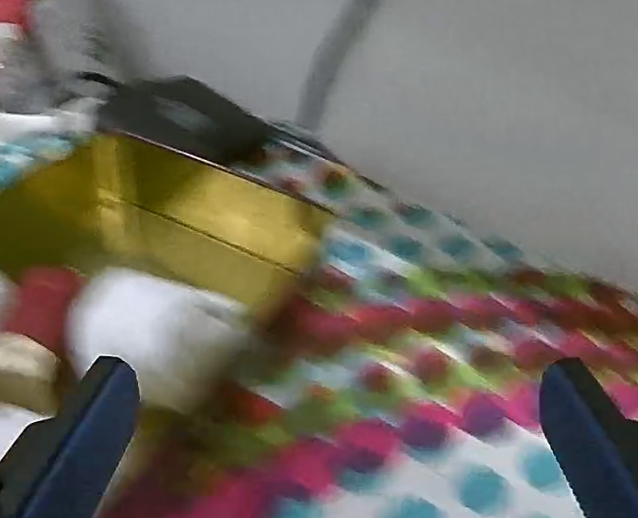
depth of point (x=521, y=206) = 36.2 cm
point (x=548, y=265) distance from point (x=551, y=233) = 2.2 cm
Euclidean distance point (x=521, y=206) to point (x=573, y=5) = 13.9 cm
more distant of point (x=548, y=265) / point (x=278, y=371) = point (x=548, y=265)
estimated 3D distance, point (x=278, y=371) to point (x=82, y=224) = 15.2 cm
